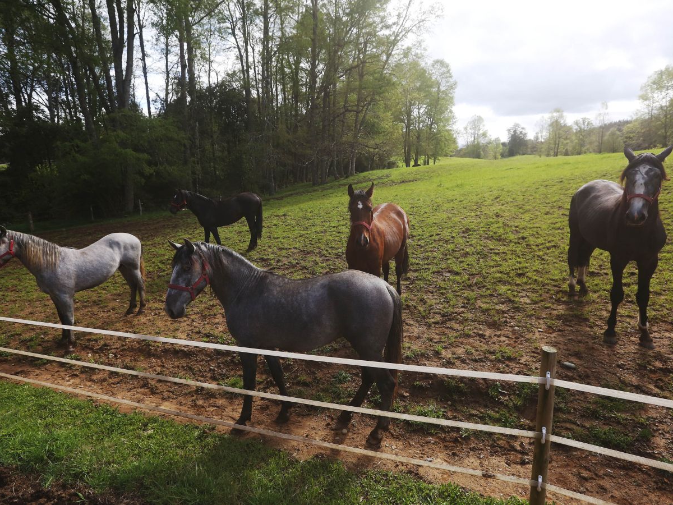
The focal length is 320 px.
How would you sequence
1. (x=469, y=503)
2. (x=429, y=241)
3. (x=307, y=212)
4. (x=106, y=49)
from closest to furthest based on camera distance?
(x=469, y=503), (x=429, y=241), (x=307, y=212), (x=106, y=49)

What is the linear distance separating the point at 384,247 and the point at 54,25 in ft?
66.2

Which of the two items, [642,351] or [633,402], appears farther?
[642,351]

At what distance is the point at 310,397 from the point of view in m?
3.90

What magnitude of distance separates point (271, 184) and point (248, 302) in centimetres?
1978

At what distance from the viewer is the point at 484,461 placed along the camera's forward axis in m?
2.98

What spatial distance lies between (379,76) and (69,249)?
824 inches

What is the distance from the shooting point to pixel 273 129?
2356cm

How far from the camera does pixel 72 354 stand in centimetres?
510

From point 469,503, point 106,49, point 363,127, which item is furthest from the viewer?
point 363,127

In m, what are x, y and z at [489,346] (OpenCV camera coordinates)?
(2.16, 1.32, 4.56)

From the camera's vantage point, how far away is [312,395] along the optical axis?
3.91 meters

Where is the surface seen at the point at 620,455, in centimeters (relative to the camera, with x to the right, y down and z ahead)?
(159, 114, 183)

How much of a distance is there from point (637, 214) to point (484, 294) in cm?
271

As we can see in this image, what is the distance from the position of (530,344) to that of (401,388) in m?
2.03

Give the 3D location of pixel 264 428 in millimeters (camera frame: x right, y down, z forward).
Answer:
(-797, 1934, 3511)

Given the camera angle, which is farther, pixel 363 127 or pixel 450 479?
pixel 363 127

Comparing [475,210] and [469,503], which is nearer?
[469,503]

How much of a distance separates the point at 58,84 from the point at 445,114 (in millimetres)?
36486

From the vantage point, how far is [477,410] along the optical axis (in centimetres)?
358

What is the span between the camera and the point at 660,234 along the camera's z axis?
4157 mm

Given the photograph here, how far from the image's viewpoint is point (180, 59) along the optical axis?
1853 cm

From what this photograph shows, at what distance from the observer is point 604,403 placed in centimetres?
344
